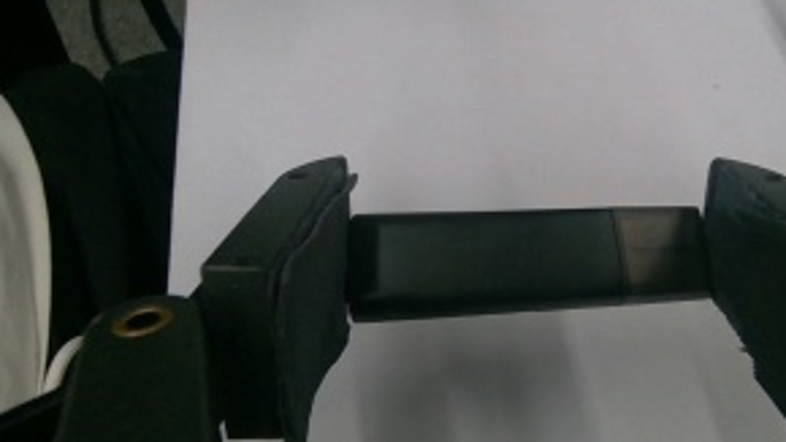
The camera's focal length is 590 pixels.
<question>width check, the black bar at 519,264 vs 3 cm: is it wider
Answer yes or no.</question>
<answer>no</answer>
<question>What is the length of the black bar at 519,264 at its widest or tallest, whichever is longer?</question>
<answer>5.2 cm, roughly.</answer>
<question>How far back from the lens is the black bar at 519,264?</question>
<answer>That's 8.5 cm.</answer>
